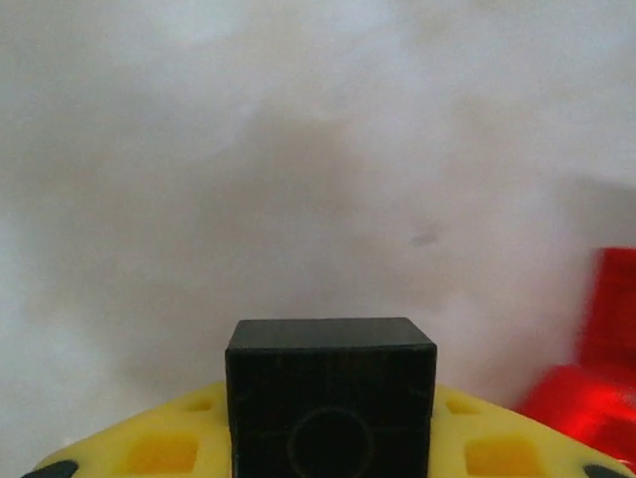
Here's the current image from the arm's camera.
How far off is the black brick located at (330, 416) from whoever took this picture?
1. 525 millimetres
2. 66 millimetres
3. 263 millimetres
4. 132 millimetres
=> 2
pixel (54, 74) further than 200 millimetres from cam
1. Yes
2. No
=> 2
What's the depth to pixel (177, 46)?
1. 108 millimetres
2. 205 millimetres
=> 1
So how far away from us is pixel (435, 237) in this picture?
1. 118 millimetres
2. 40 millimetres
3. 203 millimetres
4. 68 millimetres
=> 1
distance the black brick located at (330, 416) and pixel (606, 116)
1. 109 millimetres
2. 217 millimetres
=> 1
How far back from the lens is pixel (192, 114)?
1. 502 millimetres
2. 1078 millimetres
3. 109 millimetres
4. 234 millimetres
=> 3
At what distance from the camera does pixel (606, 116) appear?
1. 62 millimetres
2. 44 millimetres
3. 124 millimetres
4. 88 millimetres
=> 3
